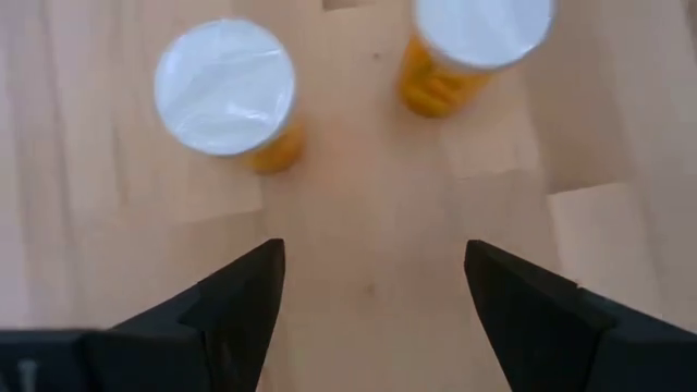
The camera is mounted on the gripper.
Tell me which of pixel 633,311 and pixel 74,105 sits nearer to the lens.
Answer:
Pixel 633,311
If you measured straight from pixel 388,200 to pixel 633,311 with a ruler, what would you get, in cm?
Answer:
12.0 cm
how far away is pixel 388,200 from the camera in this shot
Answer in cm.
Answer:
17.8 cm
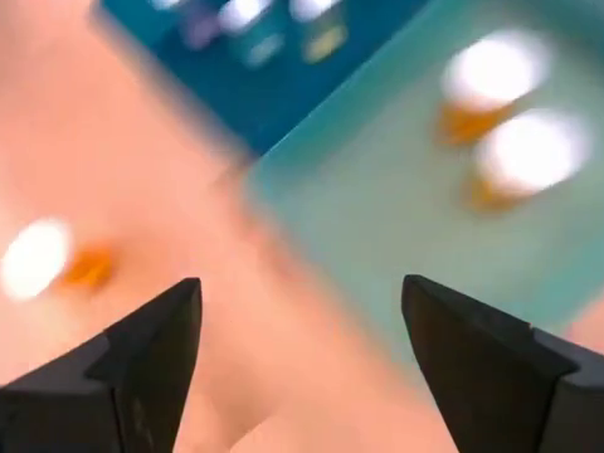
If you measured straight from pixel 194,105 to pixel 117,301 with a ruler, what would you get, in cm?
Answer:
17.7 cm
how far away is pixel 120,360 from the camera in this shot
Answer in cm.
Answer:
6.1 cm
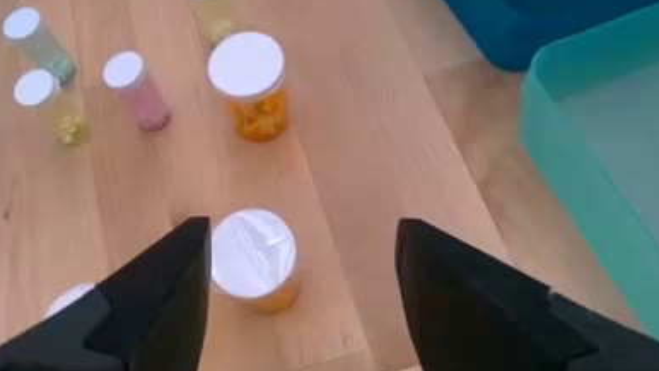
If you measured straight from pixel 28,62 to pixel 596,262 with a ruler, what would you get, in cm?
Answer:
41.4 cm
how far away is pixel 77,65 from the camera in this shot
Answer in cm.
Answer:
40.1 cm
